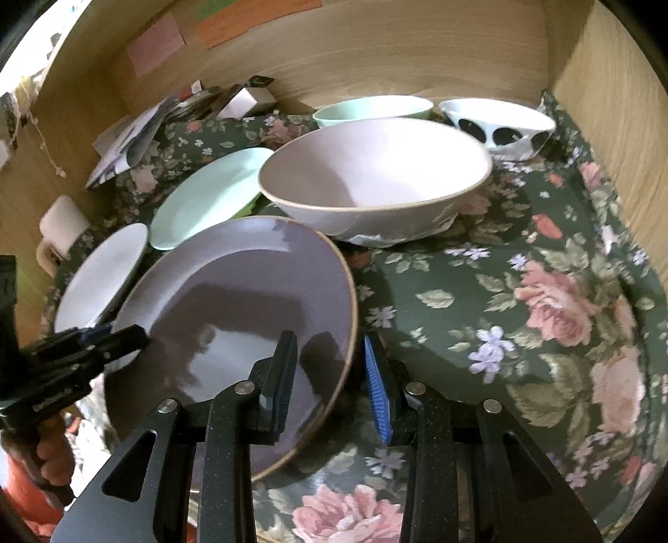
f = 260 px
Prompt: Please compute the straight-line distance between the surface at column 413, row 152 and the surface at column 189, row 410. Reply in plain English.
Response: Best guess: 23.1 cm.

Prompt: Tell me the distance from the viewpoint to the surface at column 340, row 248. Reply in plain English.
Response: Depth: 17.5 cm.

Prompt: The surface at column 393, row 463 and the surface at column 354, row 252: which is further from the camera? Reply in plain English.
Response: It's the surface at column 354, row 252.

Prompt: Find which of the surface at column 413, row 152 and the surface at column 378, row 369 lies farther from the camera. Reply in plain English.
Response: The surface at column 413, row 152, it's more distant.

Prompt: What's the distance to the surface at column 179, row 247 from the camera position? Reply in plain English.
Response: Roughly 19.7 cm from the viewpoint.

